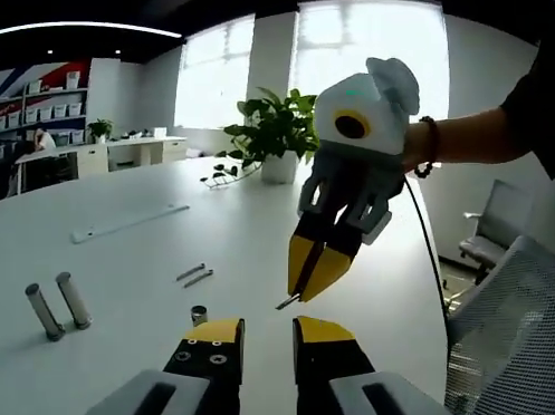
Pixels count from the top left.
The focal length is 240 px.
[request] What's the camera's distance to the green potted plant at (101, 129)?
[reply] Close to 2.502 m.
